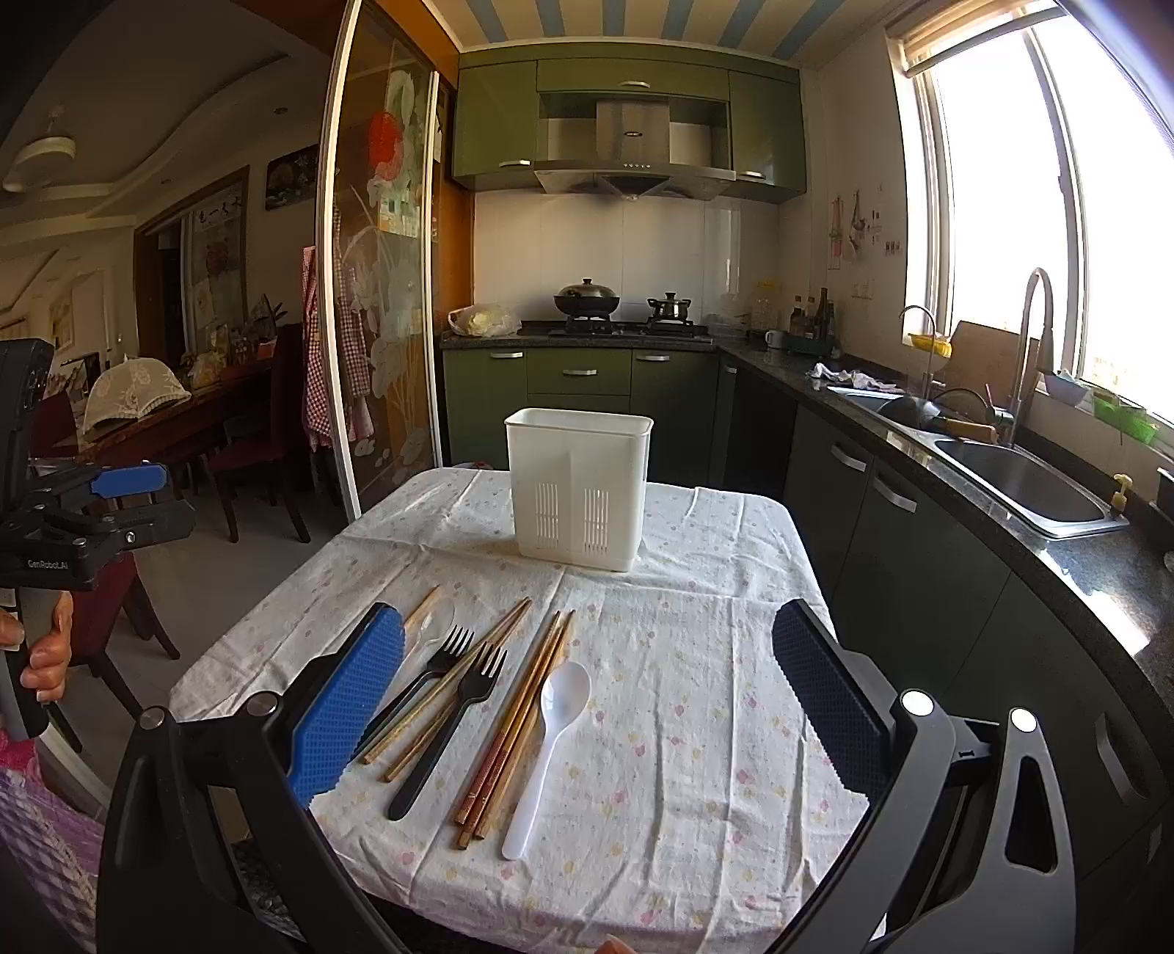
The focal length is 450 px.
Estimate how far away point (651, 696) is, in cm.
32.7
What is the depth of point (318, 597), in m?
0.417
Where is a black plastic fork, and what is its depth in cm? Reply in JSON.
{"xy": [475, 687], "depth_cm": 32.3}
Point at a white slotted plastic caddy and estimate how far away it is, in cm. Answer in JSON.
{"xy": [577, 465], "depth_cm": 44.3}
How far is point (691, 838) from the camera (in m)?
0.211
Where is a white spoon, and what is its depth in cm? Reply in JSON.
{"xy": [569, 687], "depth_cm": 33.3}
